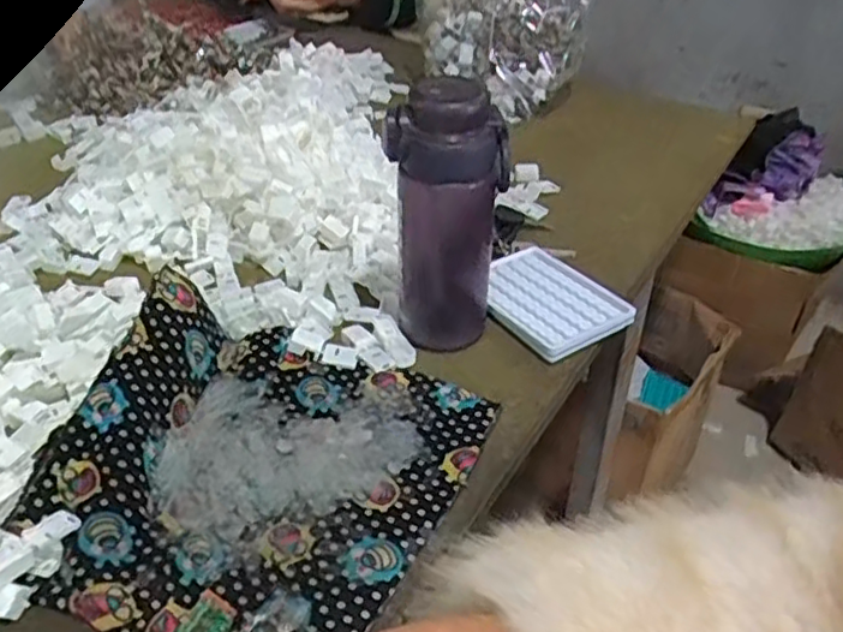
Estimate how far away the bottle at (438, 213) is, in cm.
56.6
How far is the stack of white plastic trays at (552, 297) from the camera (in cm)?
65.2
